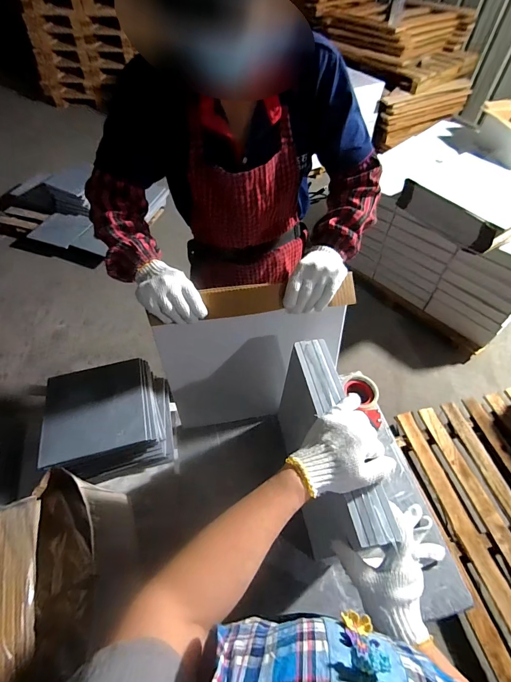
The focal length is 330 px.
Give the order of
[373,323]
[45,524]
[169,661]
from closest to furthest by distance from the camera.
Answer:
[169,661] → [45,524] → [373,323]

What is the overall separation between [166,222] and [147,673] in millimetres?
2382

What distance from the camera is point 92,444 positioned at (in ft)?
3.197

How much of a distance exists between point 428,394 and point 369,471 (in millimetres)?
1401

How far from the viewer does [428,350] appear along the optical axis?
1.715 m

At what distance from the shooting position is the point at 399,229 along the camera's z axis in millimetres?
1630

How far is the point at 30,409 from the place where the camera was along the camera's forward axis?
1221mm

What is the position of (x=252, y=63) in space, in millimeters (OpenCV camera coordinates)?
(-6, -460, 546)

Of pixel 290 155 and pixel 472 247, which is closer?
pixel 290 155

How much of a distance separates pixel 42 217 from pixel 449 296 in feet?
8.601

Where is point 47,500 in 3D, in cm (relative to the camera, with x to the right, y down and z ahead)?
(-43.5, 33.4, 69.0)

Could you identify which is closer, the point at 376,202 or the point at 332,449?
the point at 332,449

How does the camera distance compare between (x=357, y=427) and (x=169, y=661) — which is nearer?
(x=169, y=661)

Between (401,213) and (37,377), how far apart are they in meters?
1.949

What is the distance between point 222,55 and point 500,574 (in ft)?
5.461

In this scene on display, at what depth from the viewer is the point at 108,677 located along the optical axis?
22.0 centimetres

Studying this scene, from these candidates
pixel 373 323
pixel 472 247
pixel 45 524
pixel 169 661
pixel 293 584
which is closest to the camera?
pixel 169 661

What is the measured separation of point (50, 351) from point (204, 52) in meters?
1.652

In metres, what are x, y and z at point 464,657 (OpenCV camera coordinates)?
(0.671, 1.015, 1.058)

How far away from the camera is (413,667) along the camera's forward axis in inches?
8.94

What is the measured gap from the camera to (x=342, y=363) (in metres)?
1.731

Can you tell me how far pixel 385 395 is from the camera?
1618 millimetres

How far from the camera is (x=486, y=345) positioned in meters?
1.689
